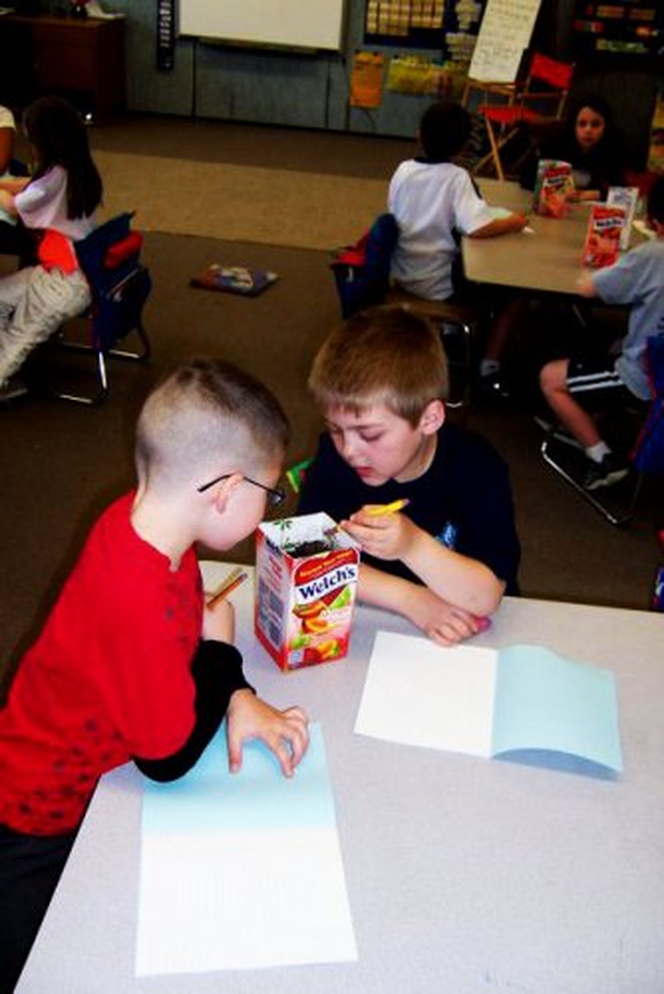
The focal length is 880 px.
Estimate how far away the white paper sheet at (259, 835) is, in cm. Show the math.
Endpoints: (222, 728), (220, 971)
Actual span ≈ 24.3 cm
Apparent span = √((222 − 220)² + (971 − 728)²) = 243 px
Distance from the camera = focal length × actual span / apparent span = 880 × 24.3 / 243 = 88.0 cm
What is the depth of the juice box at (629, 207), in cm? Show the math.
Endpoints: (633, 187), (621, 250)
Actual span ≈ 24.3 cm
Apparent span = √((633 − 621)² + (250 − 187)²) = 64 px
Distance from the camera = focal length × actual span / apparent span = 880 × 24.3 / 64 = 334.1 cm
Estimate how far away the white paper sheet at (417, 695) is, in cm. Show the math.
Endpoints: (363, 683), (494, 704)
Actual span ≈ 17.1 cm
Apparent span = √((494 − 363)² + (704 − 683)²) = 133 px
Distance from the camera = focal length × actual span / apparent span = 880 × 17.1 / 133 = 113.1 cm
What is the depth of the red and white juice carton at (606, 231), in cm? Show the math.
Endpoints: (605, 203), (595, 269)
Actual span ≈ 23.2 cm
Apparent span = √((605 − 595)² + (269 − 203)²) = 67 px
Distance from the camera = focal length × actual span / apparent span = 880 × 23.2 / 67 = 304.7 cm
